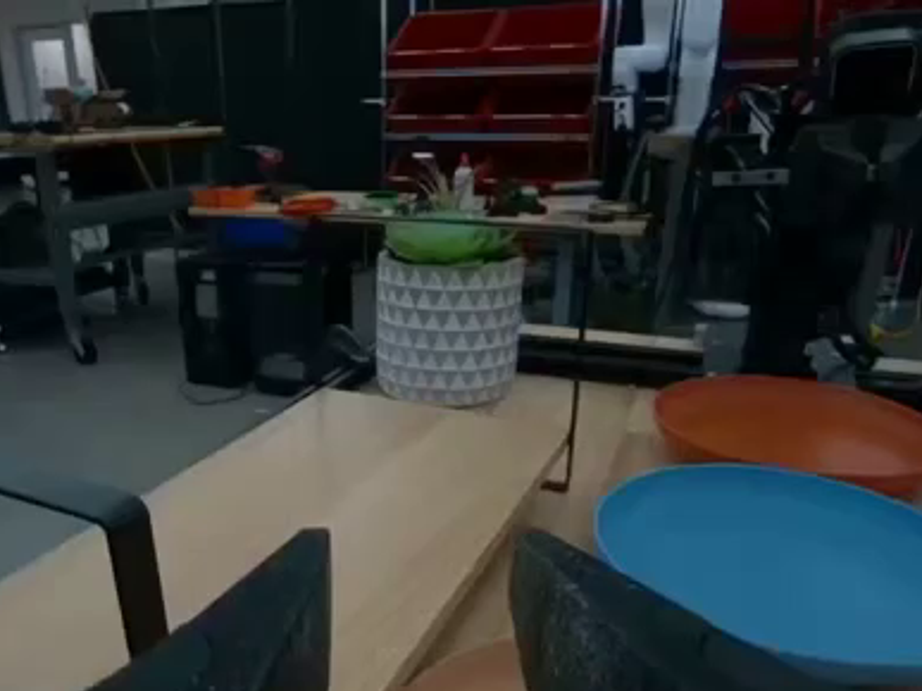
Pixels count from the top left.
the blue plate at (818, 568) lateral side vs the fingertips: Right.
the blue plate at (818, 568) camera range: 42.7 centimeters.
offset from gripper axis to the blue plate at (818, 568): 24.2 centimeters to the right and 16.0 centimeters down.
